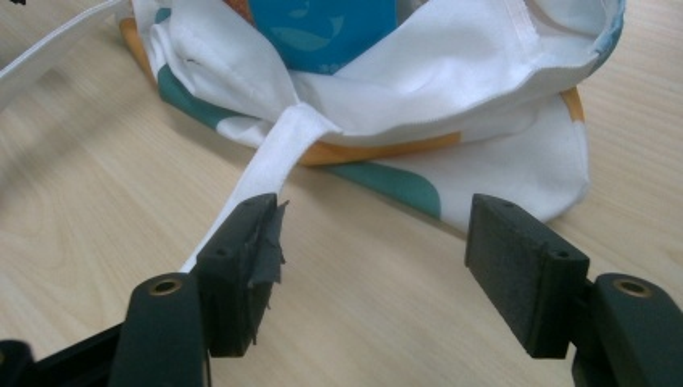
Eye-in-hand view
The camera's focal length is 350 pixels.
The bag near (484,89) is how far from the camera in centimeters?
16.2 cm.
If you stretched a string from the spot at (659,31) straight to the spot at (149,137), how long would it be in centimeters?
35.1 cm.
